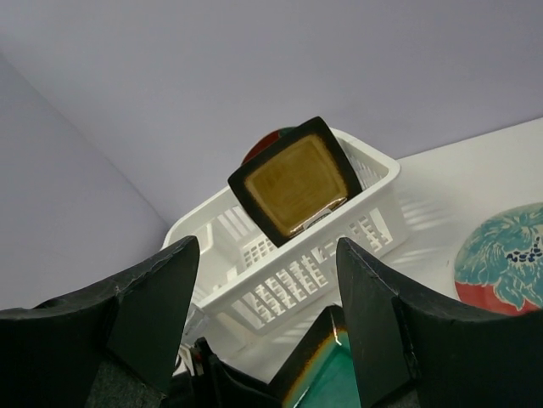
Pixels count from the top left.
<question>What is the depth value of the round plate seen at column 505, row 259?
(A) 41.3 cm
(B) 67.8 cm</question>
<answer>A</answer>
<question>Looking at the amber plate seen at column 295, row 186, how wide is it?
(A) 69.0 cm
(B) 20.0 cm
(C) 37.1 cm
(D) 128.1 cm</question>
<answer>B</answer>
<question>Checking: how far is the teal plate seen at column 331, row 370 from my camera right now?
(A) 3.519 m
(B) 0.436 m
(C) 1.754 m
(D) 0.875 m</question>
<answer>B</answer>
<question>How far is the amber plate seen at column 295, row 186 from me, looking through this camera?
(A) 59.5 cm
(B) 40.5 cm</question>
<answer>A</answer>
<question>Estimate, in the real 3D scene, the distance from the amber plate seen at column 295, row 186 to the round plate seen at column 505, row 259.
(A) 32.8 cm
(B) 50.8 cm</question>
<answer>A</answer>
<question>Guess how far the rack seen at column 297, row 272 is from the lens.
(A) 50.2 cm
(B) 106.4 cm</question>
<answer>A</answer>
